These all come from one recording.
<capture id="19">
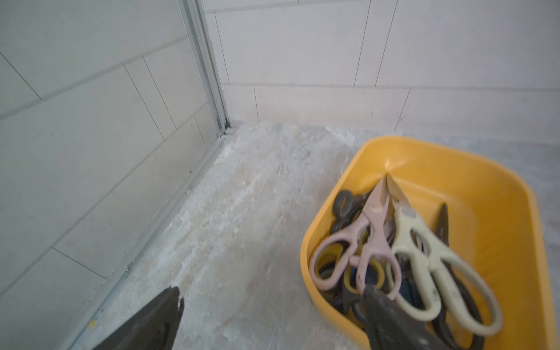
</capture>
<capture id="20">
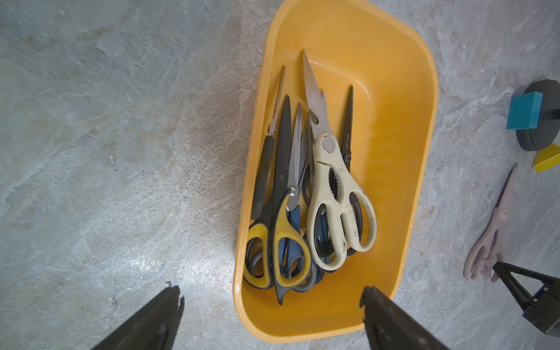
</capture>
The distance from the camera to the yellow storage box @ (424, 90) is 17.1 cm.
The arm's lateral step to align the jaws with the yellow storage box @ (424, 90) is 13.3 cm to the right.
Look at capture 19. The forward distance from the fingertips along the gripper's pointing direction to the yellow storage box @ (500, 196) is 12.6 cm.
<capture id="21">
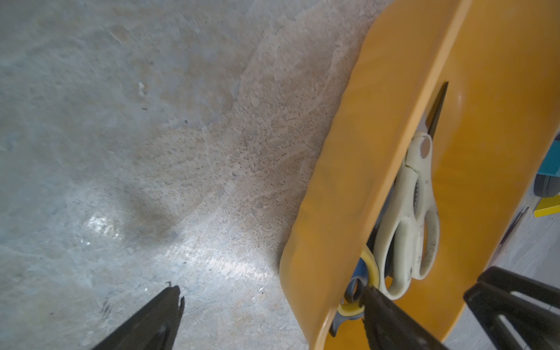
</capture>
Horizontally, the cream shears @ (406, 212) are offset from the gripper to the right.
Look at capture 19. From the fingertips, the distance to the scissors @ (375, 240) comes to 13.8 cm.
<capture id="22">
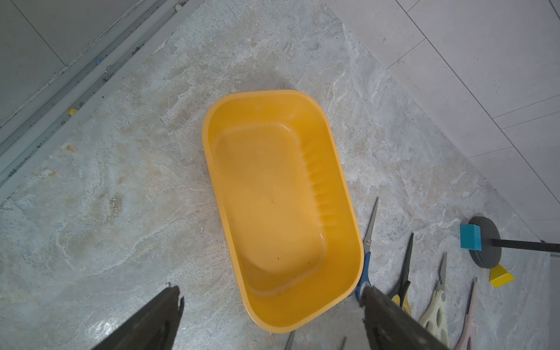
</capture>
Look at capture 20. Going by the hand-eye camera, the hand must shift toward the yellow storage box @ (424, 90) up.
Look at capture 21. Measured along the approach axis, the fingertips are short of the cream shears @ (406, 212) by 5.5 cm.
